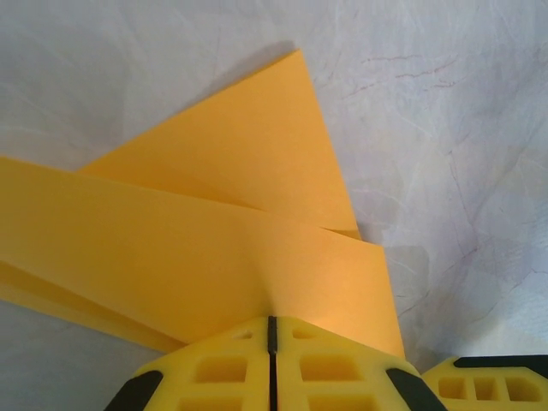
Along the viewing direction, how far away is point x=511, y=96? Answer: ~133 millimeters.
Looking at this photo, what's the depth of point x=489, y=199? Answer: ~146 millimeters.
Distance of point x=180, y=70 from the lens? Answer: ~64 millimeters.
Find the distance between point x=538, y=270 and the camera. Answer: ~206 millimeters.
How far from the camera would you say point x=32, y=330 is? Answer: ~62 millimeters.
